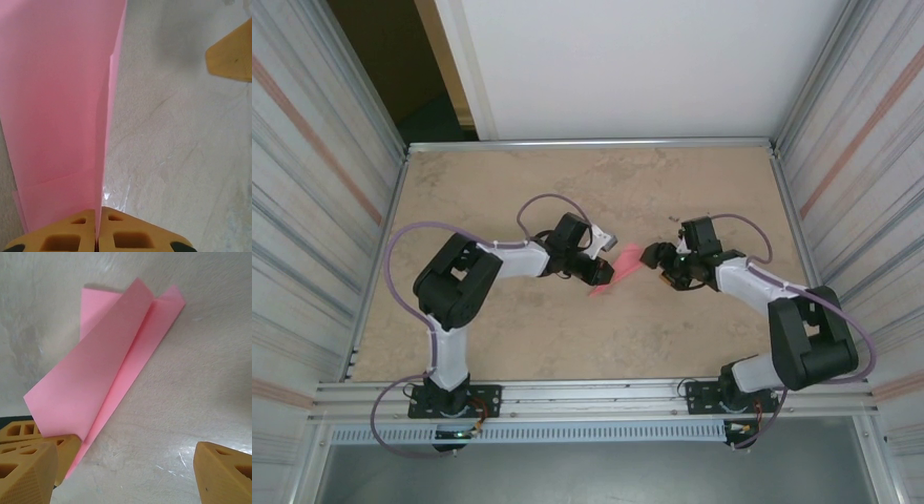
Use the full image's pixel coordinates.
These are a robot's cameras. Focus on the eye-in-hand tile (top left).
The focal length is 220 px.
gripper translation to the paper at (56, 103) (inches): left by 0.8, up by 1.5 and forward by 1.5
